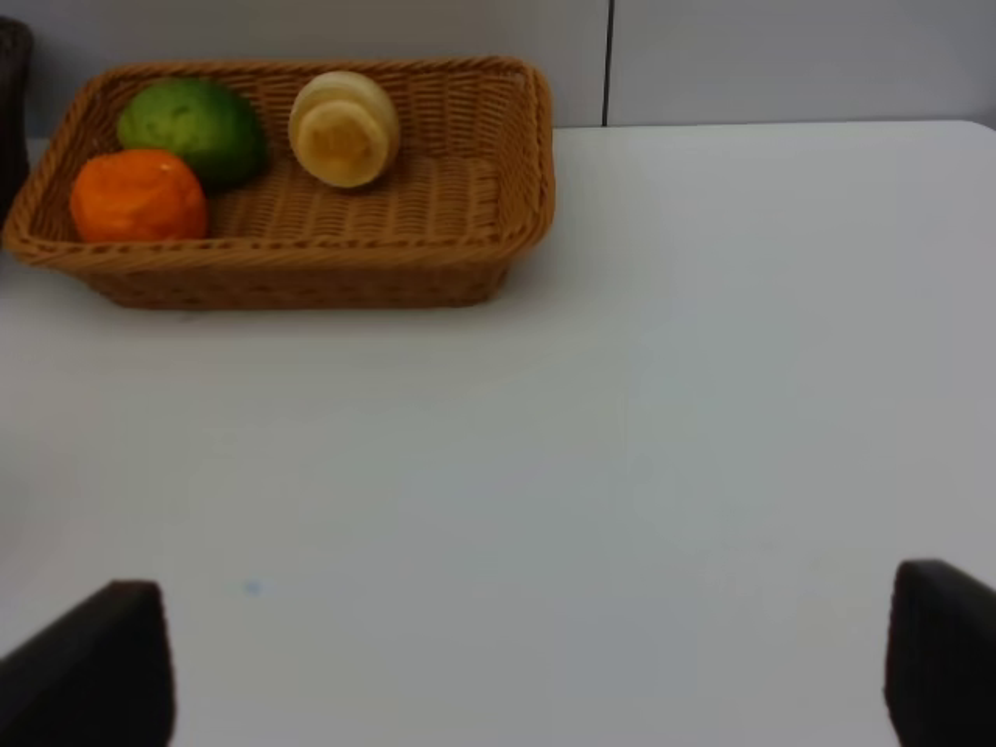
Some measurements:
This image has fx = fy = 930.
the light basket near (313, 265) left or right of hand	left
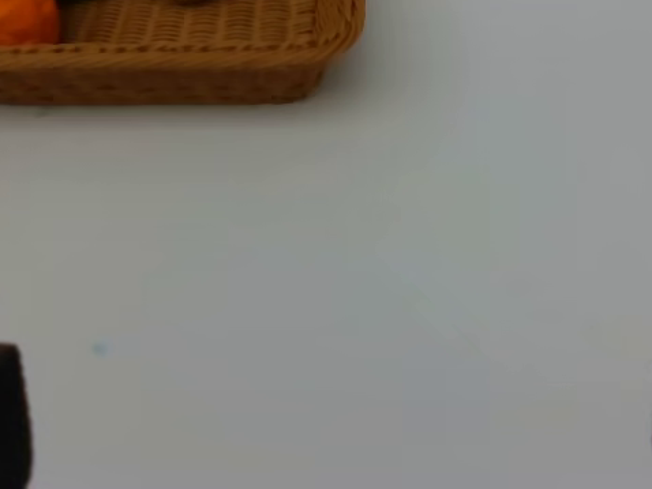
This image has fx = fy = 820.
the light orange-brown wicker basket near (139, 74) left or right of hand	left
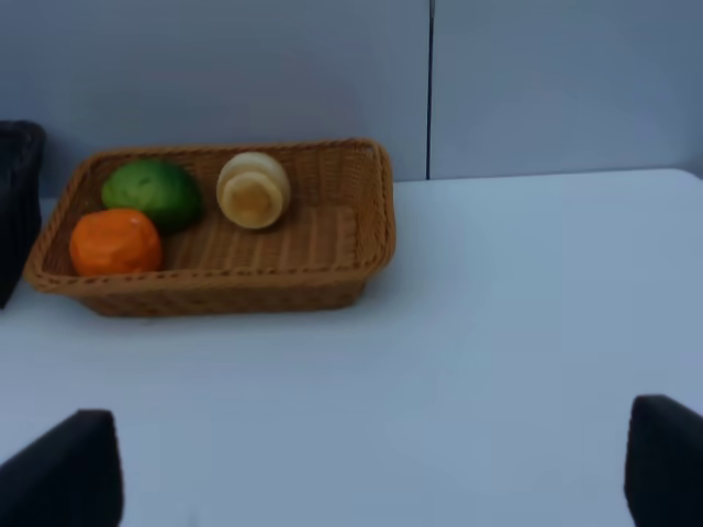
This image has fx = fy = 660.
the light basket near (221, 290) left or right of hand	left
